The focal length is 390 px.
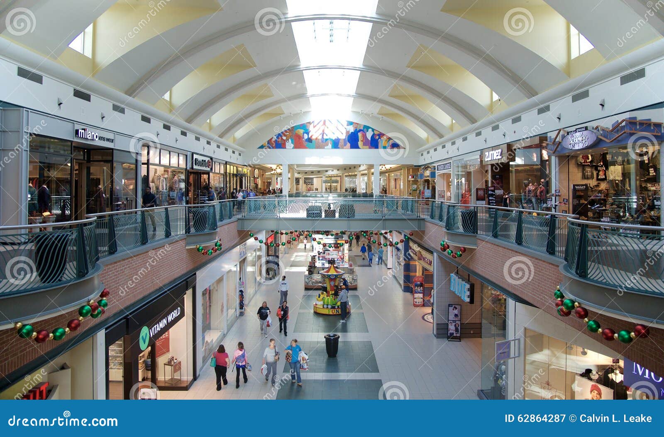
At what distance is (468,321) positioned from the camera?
561 inches

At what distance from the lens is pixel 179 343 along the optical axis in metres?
10.5

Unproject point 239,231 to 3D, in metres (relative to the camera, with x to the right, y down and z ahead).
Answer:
(-3.88, 0.53, 16.41)

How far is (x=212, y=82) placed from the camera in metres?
17.3

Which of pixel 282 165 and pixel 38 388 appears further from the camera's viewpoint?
pixel 282 165

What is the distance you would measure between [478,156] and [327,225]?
8.29 metres

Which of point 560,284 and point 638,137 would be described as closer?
point 560,284

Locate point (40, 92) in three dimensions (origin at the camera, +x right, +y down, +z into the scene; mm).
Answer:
(-6412, -2766, 8617)

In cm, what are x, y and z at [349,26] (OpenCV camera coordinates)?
(72, -797, 1630)

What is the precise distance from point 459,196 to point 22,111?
19.9 meters

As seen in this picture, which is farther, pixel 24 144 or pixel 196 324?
pixel 196 324

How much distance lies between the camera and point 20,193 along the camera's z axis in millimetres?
7891

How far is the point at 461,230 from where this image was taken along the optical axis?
35.2 ft

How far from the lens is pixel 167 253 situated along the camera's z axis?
8.85m

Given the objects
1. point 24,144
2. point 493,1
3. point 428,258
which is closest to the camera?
point 24,144

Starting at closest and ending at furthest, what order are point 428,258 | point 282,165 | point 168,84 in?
point 168,84
point 428,258
point 282,165

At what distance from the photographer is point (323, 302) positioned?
17125 millimetres

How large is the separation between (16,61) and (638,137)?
42.4 feet

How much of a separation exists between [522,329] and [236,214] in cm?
1139

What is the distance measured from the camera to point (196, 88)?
675 inches

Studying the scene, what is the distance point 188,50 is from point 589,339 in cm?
1364

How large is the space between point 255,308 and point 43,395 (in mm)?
12959

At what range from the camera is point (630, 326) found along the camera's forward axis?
4852 millimetres
